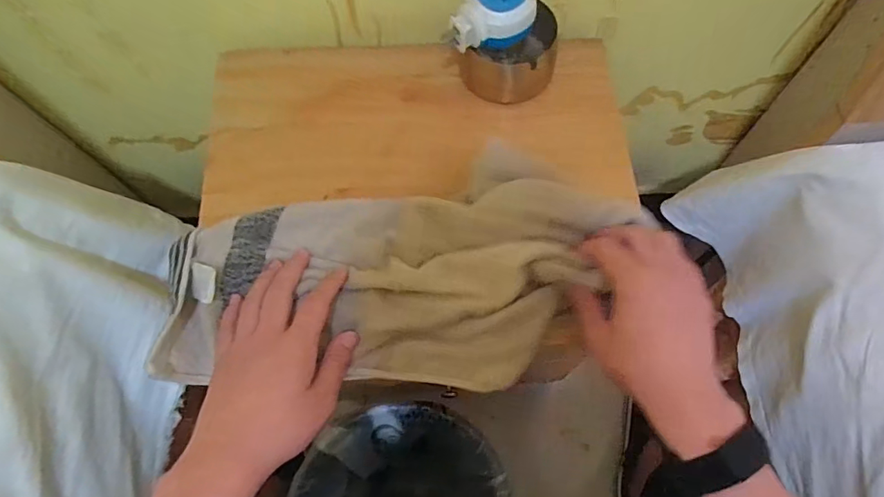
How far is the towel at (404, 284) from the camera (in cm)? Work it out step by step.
Opposite edges: (169, 261), (601, 277)
Actual span ~ 35.8 cm
Apparent span = sqrt((601 - 169)**2 + (277 - 261)**2) = 432 px
Focal length ~ 480 px
Depth = focal length * actual span / apparent span = 480 * 35.8 / 432 = 39.8 cm
